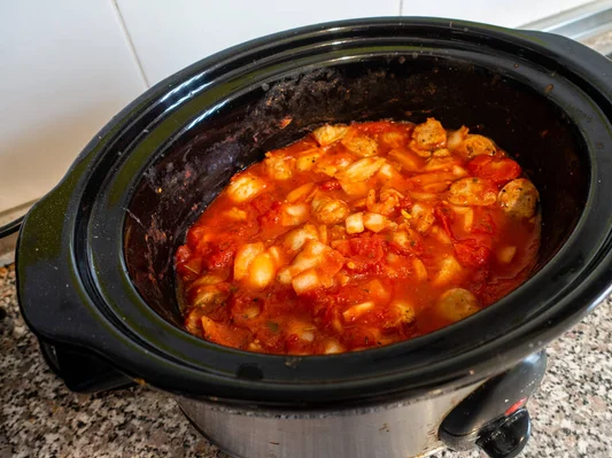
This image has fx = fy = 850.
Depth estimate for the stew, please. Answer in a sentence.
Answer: In camera coordinates, the stew has a depth of 46.3 cm.
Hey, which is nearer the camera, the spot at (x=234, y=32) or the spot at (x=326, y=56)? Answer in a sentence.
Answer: In this photo, of the spot at (x=234, y=32) and the spot at (x=326, y=56), the one closer to the camera is the spot at (x=326, y=56).
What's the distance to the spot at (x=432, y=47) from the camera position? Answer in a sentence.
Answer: Measured from the camera, the spot at (x=432, y=47) is 48.5 cm away.
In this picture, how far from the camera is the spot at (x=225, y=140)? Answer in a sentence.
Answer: As far as I can tell, the spot at (x=225, y=140) is 49.4 cm from the camera.
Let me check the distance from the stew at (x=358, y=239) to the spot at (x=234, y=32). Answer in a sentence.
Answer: A straight line from the stew at (x=358, y=239) to the spot at (x=234, y=32) would be 18.6 cm long.
